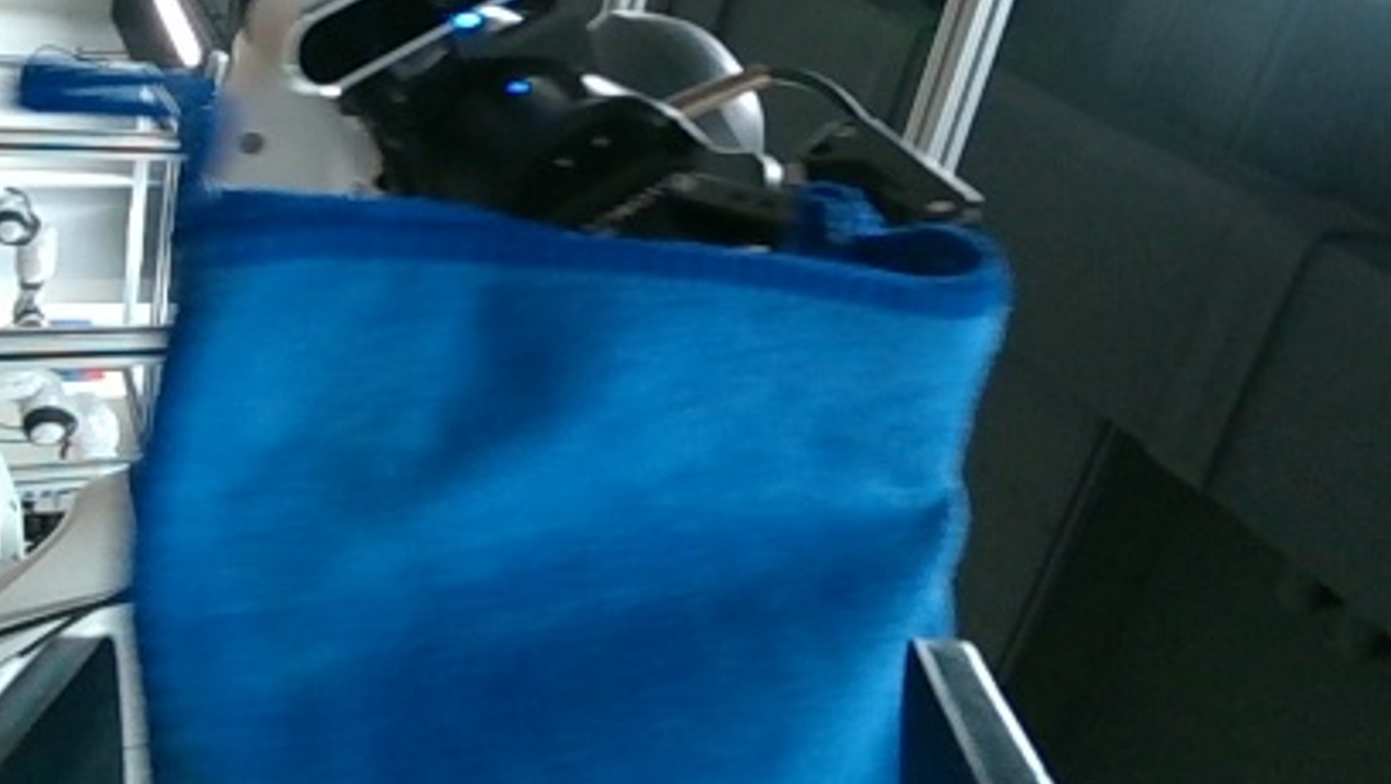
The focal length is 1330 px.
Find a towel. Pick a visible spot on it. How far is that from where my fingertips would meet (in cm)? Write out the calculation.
Where the fingertips would meet: at (514, 718), depth ≈ 16.4 cm
Towel: at (554, 536), depth ≈ 19.3 cm
Forward = object depth − fingertip depth = 19.3 − 16.4 = 2.9 cm
Right of the fingertips ≈ 0.4 cm
Down from the fingertips ≈ -1.6 cm
Straight-line distance = √(forward² + right² + down²) = √(2.9² + 0.4² + (-1.6)²) = 3.3 cm
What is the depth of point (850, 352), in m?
0.211
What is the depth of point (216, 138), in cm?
30.7
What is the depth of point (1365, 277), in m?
2.265
